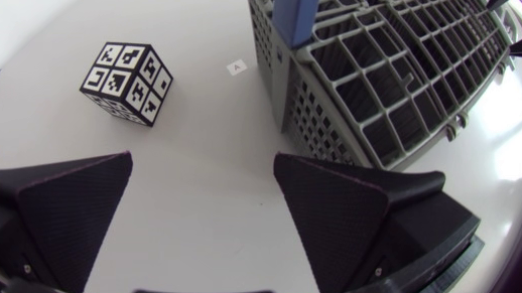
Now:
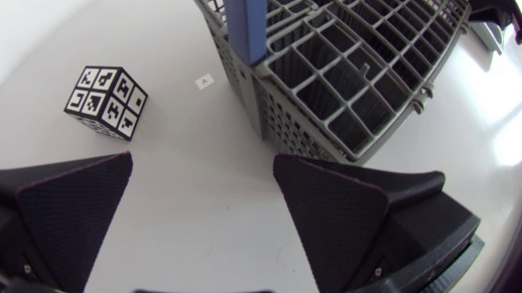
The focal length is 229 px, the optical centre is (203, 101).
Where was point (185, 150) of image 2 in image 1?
[215, 139]
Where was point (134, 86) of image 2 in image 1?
[161, 66]
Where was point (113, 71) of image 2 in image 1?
[140, 49]
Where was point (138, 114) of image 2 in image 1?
[162, 97]
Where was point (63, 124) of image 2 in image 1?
[78, 105]
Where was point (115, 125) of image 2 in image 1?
[138, 108]
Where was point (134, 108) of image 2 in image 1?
[159, 90]
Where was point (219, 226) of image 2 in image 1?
[248, 222]
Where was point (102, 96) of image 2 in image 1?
[126, 75]
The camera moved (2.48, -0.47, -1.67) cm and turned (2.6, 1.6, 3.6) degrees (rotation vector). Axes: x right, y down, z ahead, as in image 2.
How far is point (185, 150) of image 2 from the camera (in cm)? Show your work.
Same point in image 1: (215, 139)
Lens distortion: small
With the camera's turn undone = (215, 139) rotated by (-2.6, -1.6, -3.6) degrees = (211, 149)
Shift in x = 211 - 185 = 26 px
Pixels from centre = 211 - 203 = 8 px
Depth = (focal length * move right - pixels from centre * move ahead) / shift = (229 * 2.48 - 8 * (-1.67)) / 26 = (567.92 - (-13.36)) / 26 = 581.28 / 26 = 22.4 cm
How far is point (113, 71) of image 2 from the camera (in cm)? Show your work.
Same point in image 1: (140, 49)
Lens distortion: too large to triangulate
Depth ~ 21.8 cm
